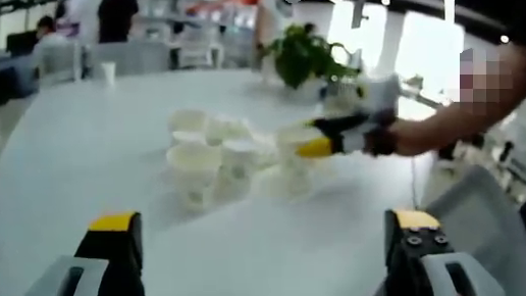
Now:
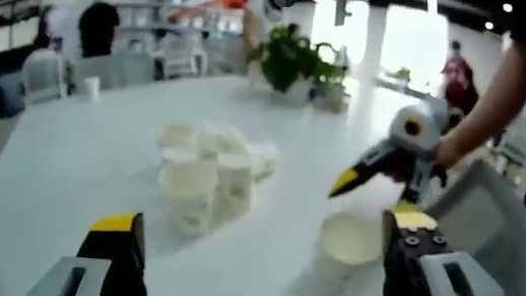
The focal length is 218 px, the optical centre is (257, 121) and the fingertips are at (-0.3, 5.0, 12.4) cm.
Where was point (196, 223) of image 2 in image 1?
[199, 199]
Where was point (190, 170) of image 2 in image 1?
[198, 149]
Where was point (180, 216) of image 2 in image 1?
[185, 192]
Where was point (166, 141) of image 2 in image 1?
[176, 123]
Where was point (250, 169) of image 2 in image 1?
[255, 154]
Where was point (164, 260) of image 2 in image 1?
[166, 233]
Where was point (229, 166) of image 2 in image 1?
[235, 149]
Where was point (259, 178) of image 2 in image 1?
[263, 165]
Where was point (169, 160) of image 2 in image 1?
[178, 140]
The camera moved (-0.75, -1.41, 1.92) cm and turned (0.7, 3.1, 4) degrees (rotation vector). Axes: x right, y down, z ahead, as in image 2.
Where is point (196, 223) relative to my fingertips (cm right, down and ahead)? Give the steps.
Same point in image 1: (199, 199)
Lens distortion: too large to triangulate
Depth ≈ 24.2 cm
Right of the camera ≈ -7.7 cm
Down from the camera ≈ 12.6 cm
From the fingertips = (right, down, depth) - fingertips = (-7.7, 12.6, 24.2) - (-0.3, 5.0, 12.4) = (-7.4, 7.6, 11.8) cm
Between the fingers? no
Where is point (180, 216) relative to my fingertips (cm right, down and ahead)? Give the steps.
Same point in image 1: (185, 192)
Lens distortion: too large to triangulate
Depth ≈ 23.5 cm
Right of the camera ≈ -9.4 cm
Down from the camera ≈ 11.6 cm
From the fingertips = (right, down, depth) - fingertips = (-9.4, 11.6, 23.5) - (-0.3, 5.0, 12.4) = (-9.1, 6.6, 11.1) cm
Between the fingers? no
